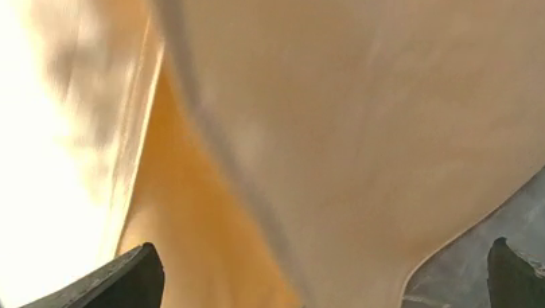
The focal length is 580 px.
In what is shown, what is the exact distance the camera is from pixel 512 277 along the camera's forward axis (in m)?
0.125

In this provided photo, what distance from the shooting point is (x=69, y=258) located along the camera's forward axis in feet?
0.665

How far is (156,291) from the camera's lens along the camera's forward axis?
0.480 ft

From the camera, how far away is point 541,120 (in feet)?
0.992

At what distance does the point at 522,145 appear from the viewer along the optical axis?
30.2cm

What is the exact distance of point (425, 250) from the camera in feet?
0.976
